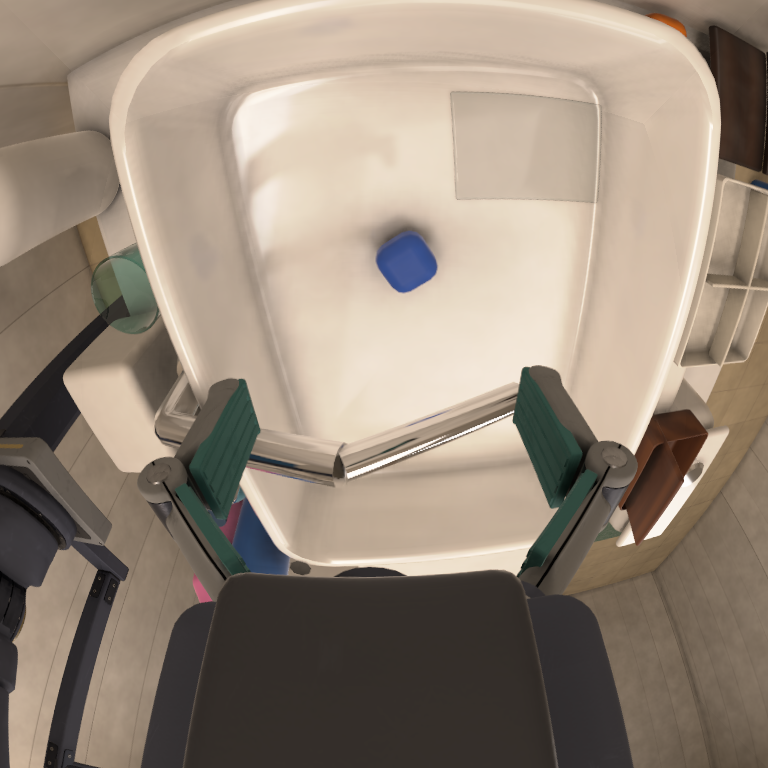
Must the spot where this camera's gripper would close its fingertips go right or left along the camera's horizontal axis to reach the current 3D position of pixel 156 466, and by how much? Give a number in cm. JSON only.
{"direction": "left", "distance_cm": 6.3}

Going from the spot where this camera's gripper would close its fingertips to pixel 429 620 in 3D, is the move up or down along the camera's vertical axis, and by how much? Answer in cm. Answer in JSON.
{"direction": "down", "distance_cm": 1.6}

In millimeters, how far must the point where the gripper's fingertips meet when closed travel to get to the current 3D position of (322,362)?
242

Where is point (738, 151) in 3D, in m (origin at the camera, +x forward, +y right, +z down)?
(0.195, 0.321, -0.211)

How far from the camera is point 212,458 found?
101 millimetres

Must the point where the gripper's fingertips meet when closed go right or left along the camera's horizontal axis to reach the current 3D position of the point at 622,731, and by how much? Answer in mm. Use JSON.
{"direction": "right", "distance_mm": 33}

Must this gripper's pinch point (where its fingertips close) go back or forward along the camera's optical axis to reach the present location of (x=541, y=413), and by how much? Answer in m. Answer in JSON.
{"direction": "back", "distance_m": 0.025}

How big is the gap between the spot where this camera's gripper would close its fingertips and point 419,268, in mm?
172

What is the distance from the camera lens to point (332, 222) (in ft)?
0.95

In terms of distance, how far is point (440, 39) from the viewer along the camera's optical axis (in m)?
0.16

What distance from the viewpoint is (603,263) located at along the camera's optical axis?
0.29 m

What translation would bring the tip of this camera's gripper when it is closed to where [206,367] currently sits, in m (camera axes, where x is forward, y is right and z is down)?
(0.102, -0.119, -0.016)

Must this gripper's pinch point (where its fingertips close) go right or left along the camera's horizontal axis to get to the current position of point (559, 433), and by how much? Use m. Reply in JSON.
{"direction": "right", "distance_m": 0.049}

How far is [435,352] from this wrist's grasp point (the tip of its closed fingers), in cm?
23.7

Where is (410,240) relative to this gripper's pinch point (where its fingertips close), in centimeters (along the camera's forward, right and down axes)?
(13.4, 1.9, -11.1)

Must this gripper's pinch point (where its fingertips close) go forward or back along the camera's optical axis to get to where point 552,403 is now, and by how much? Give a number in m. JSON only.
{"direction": "back", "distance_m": 0.027}

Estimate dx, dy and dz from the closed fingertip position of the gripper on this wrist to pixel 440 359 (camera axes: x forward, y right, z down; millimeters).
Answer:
(234, 55, -29)

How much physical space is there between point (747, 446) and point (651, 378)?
2897 mm

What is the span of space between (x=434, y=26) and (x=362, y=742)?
0.814 ft

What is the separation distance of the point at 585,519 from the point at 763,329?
7.493 ft
